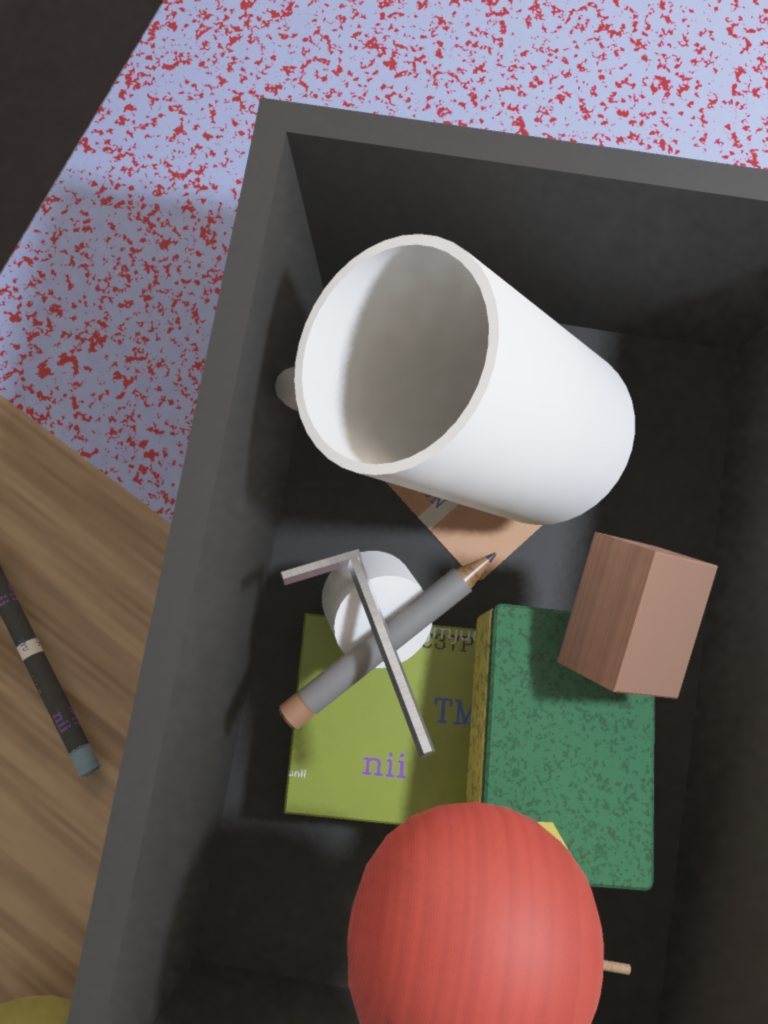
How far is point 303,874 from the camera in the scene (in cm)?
34.3

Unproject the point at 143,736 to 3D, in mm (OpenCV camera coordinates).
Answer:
(-66, 62, 237)

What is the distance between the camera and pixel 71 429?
37.6 cm

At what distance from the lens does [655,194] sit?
0.262m

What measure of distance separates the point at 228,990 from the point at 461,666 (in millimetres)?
145

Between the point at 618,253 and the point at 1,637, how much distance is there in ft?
0.944

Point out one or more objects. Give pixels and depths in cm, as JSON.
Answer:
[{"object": "mug", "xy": [425, 368], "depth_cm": 31.4}, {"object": "block", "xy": [636, 616], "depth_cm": 25.7}]

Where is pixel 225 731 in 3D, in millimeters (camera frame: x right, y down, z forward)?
(-59, 82, 325)

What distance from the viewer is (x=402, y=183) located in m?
0.281

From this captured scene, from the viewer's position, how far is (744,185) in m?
0.257

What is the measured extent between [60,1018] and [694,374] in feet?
1.135

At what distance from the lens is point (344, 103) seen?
395 mm

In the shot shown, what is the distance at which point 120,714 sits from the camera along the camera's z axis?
1.170 feet

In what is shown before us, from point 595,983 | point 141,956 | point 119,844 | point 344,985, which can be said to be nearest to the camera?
point 595,983

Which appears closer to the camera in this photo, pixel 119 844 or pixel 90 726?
pixel 119 844

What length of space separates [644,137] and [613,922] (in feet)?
1.093

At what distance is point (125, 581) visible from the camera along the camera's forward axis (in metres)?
0.365

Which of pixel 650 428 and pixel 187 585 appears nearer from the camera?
pixel 187 585
